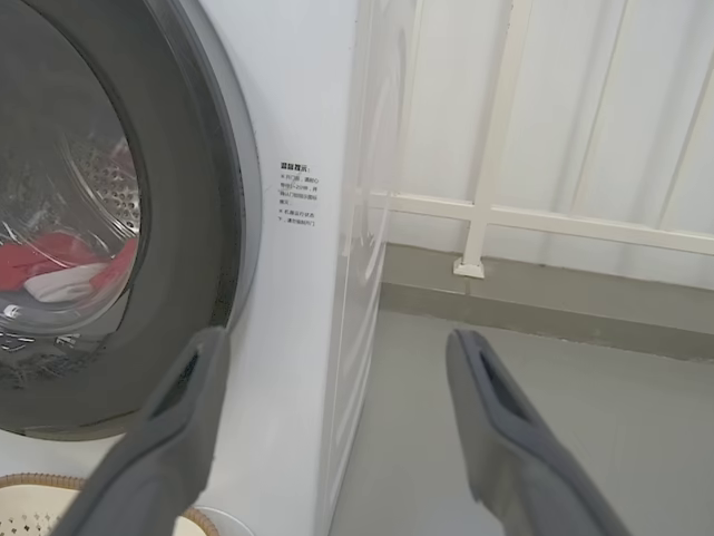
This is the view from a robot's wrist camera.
**Range to the point at (536, 115)?**
110.3 centimeters

**What is the distance between the camera and the white railing located at (665, 233)?**
109.9 centimeters

**Give me the difference in range between the point at (559, 223) and the point at (48, 114), the first being farther.**
63.7 centimeters

**the depth at the point at (440, 72)?**
109.5 centimeters

**The point at (649, 162) is how far from the camera?**
110.0 centimeters

**please estimate depth for the point at (297, 86)**
37.5 centimeters

**The point at (185, 227) — depth?**
37.9 centimeters

